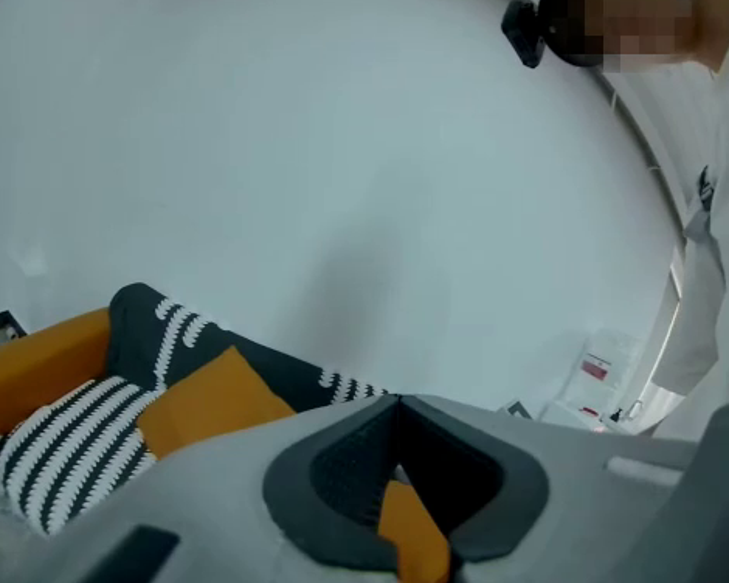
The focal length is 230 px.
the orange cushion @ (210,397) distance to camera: 55.0 centimetres
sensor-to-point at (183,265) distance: 71.7 centimetres
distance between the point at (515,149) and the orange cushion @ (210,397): 137.4 centimetres
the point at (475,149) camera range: 74.7 centimetres
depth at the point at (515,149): 76.0 centimetres
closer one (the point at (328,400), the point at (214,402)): the point at (214,402)
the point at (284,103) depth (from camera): 65.2 centimetres
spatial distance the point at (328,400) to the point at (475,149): 107.4 centimetres
